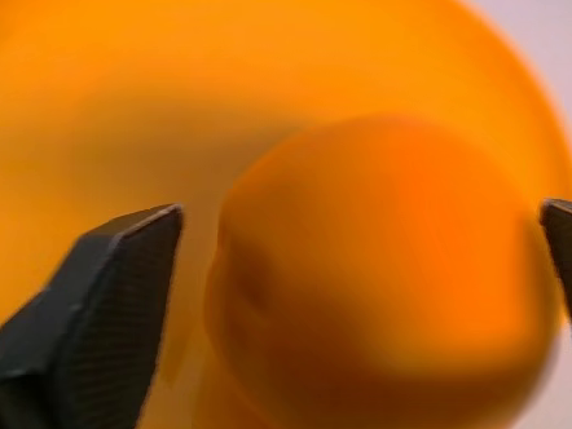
camera to the spot at <567, 244> distance pls
Answer in a sentence. The spot at <567, 244> is at a depth of 8.8 cm.
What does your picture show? It shows a blurry close-up of a rounded orange object between my dark gripper fingers, against a curved-edged orange surface.
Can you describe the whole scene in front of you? A rounded orange object sits between the two dark fingers of my gripper, very close to the camera and blurry. Behind it is a smooth orange surface with a curved edge, like a plate or bowl. A pale, whitish surface shows beyond that edge on the right.
